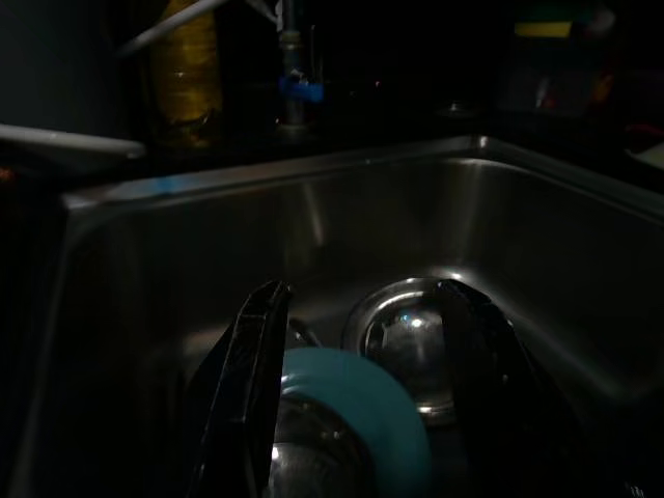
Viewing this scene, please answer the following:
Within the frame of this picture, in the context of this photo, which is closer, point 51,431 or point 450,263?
point 51,431

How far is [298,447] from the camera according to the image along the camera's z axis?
1.089 feet

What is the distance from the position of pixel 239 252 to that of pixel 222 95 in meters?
0.182

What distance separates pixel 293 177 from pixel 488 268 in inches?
11.46

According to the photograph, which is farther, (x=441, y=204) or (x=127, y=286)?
(x=441, y=204)

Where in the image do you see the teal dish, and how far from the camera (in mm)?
(353, 405), 372 mm

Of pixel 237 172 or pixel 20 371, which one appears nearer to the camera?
pixel 20 371

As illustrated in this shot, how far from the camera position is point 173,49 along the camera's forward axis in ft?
1.412

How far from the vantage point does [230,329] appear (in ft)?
0.273

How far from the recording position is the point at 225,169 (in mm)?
453

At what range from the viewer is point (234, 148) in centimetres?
46.9

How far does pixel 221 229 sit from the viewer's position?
44.9 centimetres

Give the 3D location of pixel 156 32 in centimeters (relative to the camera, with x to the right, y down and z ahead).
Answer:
(-16.6, -19.9, 39.8)

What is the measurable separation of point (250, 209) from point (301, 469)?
258 millimetres

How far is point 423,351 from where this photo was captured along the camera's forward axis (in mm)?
451

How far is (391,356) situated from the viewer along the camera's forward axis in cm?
44.7

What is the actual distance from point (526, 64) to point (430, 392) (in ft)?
1.588

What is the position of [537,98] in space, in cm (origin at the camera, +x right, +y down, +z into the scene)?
(30.5, -21.7, 62.4)
